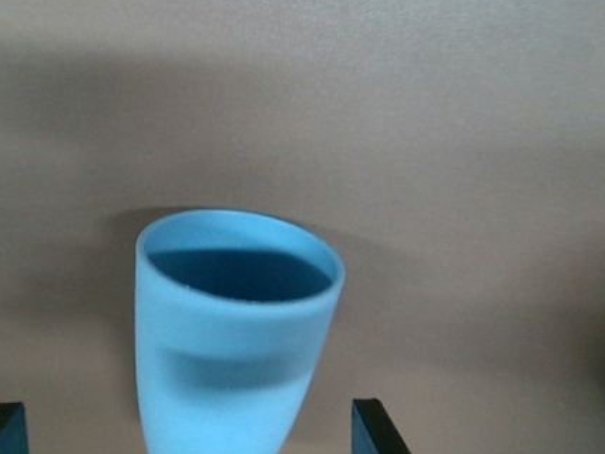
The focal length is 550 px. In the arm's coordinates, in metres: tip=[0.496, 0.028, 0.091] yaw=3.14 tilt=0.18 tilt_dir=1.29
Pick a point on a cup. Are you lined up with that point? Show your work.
Cup: at (231, 366)
Where the gripper would land: (200, 353)
Error right in the image ≈ 0.011 m
Error up in the image ≈ -0.005 m
Image right, in the arm's axes = (cos(yaw), sin(yaw)) = (cos(3.14), sin(3.14)) = (-1.000, 0.002)
Image up, in the arm's axes = (-sin(yaw), cos(yaw)) = (-0.002, -1.000)
Move = error right × image right + error up × image up = 0.011 × (-1.000, 0.002) + (-0.005) × (-0.002, -1.000) = (-0.011, 0.005) m
New position = tip + move = (0.496, 0.028) + (-0.011, 0.005) = (0.485, 0.033) m
Distance to move = √((-0.011)² + 0.005²) = 0.012 m
Lined up (within 0.02 m)? 0.012 < 0.02, so yes
